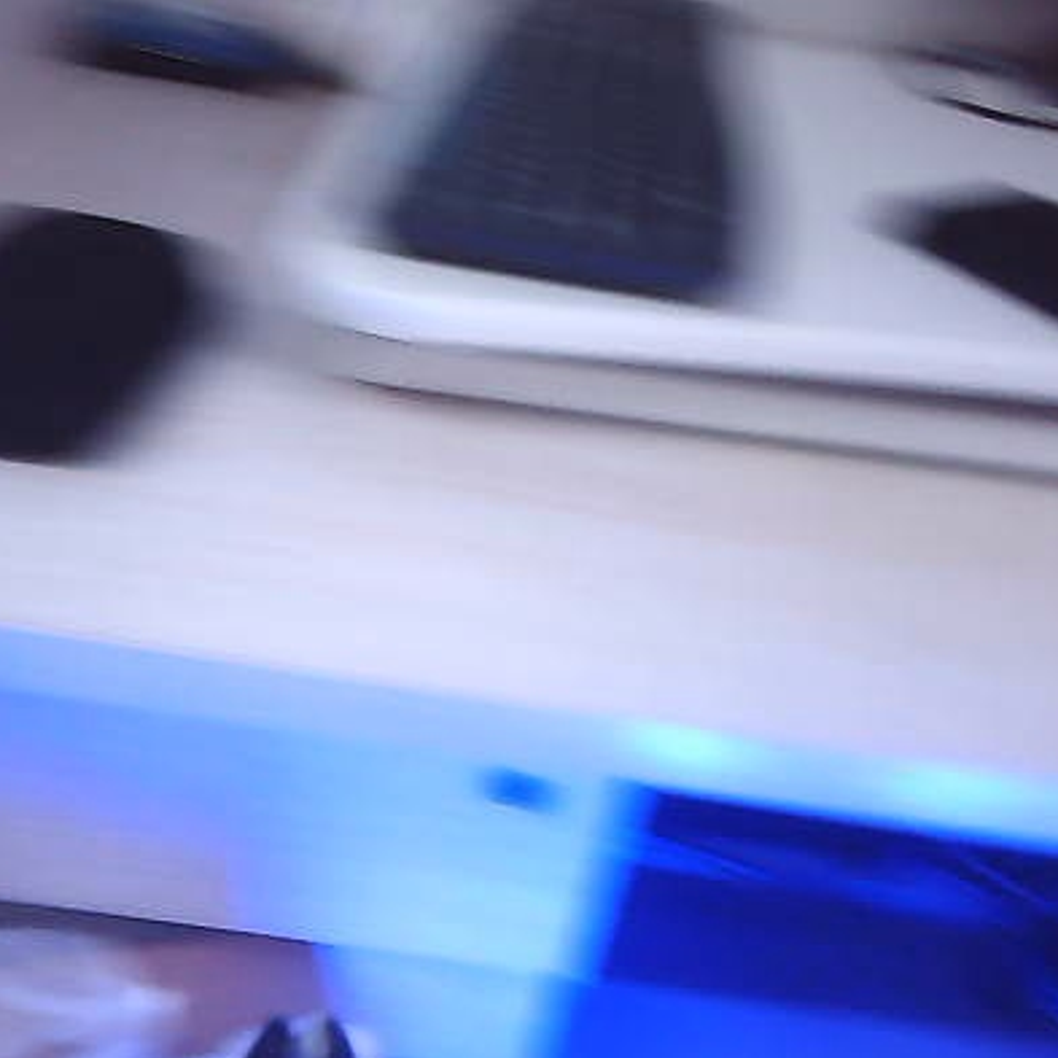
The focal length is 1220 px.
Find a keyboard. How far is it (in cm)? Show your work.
Position in the image: (574, 168)
Edge pixels: (449, 111), (728, 156)
Apparent size = √((728 - 449)² + (156 - 111)²) = 283 px
Physical size ≈ 11.8 cm
Distance from the camera = focal length × physical size / apparent size = 1220 × 11.8 / 283 = 50.9 cm
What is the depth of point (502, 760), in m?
0.35
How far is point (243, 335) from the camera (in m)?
0.50
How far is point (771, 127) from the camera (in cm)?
61.2
